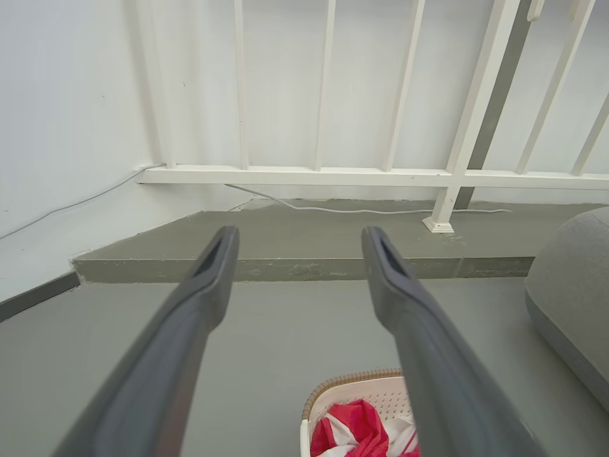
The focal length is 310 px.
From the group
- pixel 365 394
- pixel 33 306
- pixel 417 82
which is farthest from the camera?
pixel 417 82

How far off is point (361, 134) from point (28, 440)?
1.049 metres

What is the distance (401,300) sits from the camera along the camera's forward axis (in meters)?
0.080

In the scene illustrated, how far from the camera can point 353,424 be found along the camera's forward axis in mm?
452

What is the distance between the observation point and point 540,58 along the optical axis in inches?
34.79

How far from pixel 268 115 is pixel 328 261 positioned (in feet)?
1.606

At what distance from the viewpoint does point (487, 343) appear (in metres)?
0.690

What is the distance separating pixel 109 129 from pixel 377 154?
78.2cm

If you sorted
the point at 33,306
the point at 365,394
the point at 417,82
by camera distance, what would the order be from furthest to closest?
1. the point at 417,82
2. the point at 33,306
3. the point at 365,394

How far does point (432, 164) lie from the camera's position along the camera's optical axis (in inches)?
42.87

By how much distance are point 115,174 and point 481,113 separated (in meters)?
0.890

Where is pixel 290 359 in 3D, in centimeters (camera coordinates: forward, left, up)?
(62.2, 2.8, -26.0)

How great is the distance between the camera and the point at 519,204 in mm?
1132

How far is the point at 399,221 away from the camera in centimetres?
97.0

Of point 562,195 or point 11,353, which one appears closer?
point 11,353

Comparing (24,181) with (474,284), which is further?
(474,284)

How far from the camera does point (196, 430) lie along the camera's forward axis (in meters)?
0.499

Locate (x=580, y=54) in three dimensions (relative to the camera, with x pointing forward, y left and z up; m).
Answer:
(0.874, -0.794, 0.500)

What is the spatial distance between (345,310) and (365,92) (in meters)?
0.643

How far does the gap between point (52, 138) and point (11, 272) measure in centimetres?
30.2

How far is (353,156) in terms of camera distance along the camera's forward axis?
3.431ft

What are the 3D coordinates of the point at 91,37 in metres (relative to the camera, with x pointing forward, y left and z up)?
(0.552, 0.412, 0.370)

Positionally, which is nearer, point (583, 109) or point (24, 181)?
point (24, 181)
